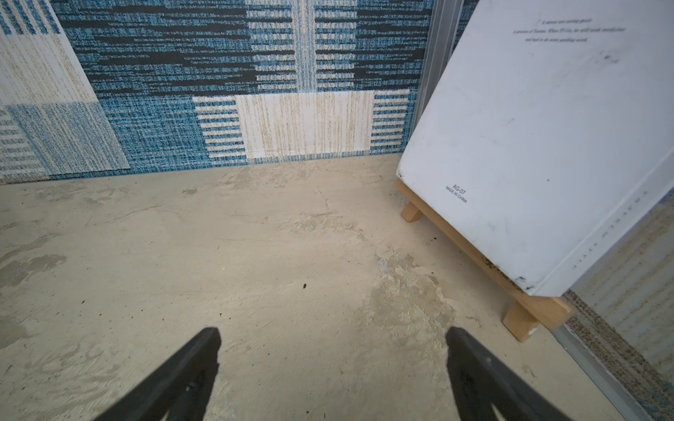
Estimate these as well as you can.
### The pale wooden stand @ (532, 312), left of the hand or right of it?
right

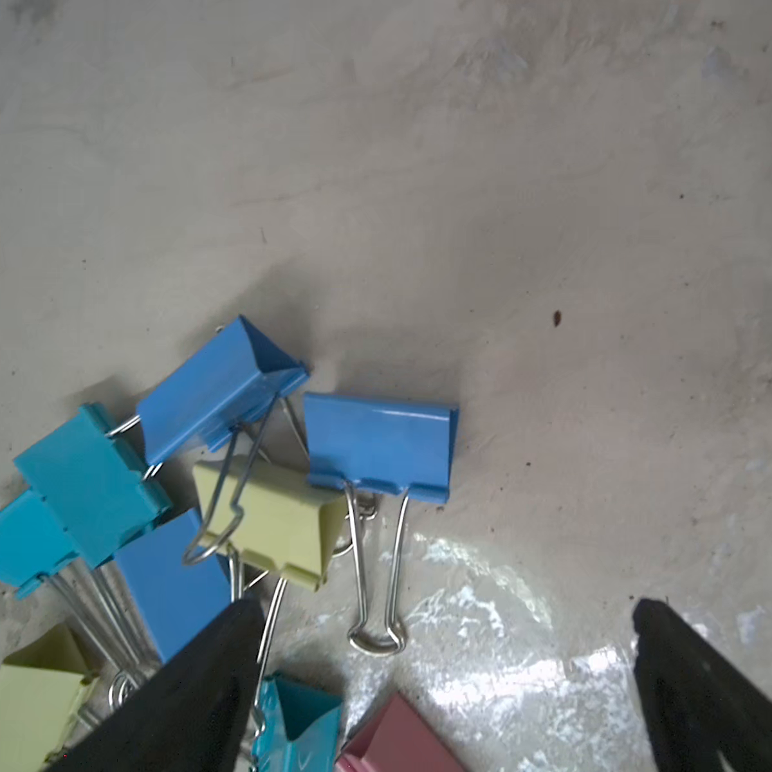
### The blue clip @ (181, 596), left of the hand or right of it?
left

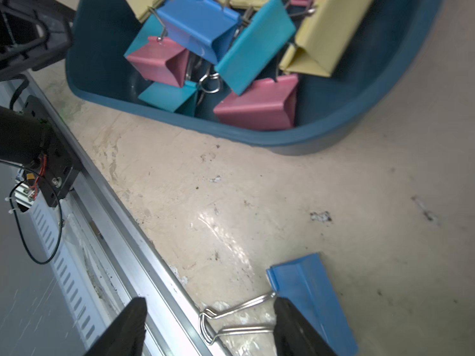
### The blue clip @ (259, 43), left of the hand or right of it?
right

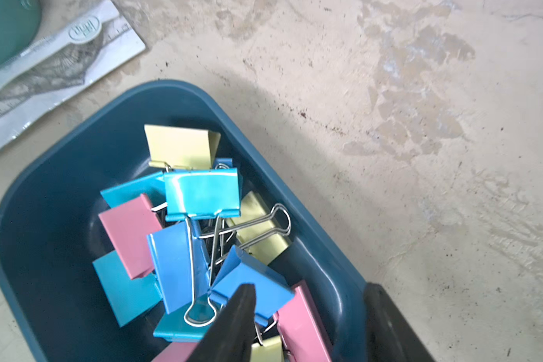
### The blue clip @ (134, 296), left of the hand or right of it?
left

